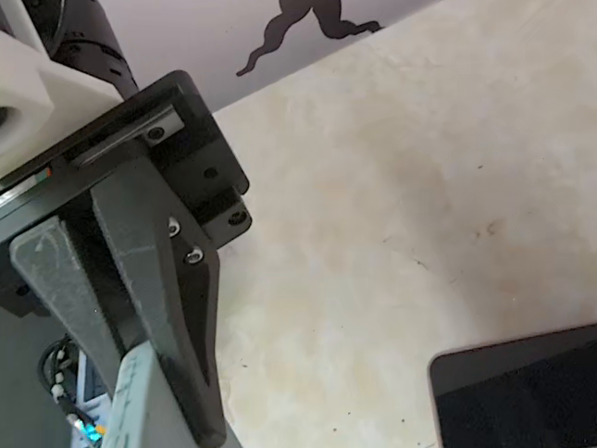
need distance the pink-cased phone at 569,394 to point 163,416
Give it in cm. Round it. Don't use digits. thirty-one centimetres
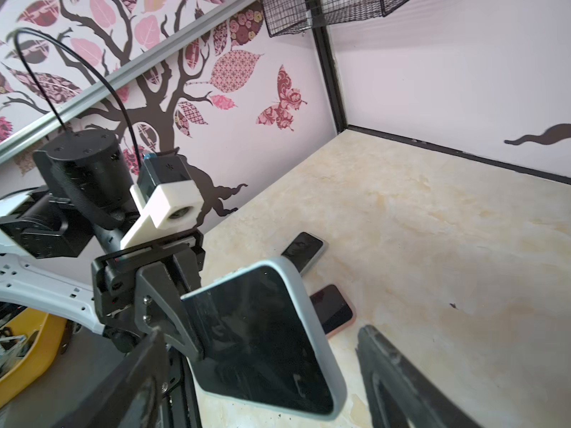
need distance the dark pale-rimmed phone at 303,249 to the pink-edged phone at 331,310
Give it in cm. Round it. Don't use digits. fourteen centimetres
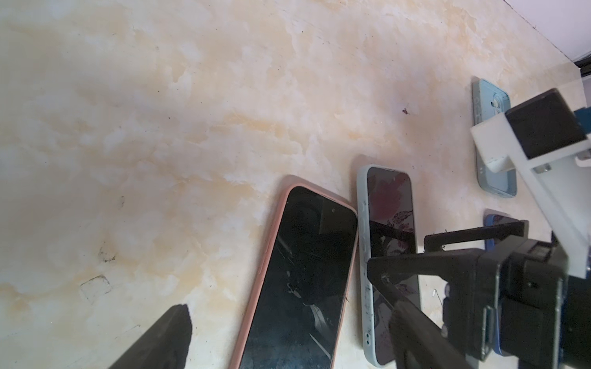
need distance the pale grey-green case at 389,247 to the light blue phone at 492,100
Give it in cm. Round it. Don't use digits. thirty centimetres
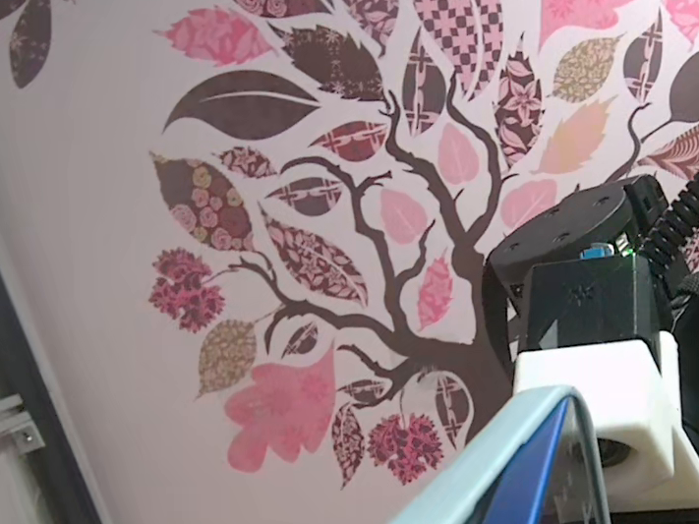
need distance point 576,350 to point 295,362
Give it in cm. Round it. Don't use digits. sixty-eight centimetres
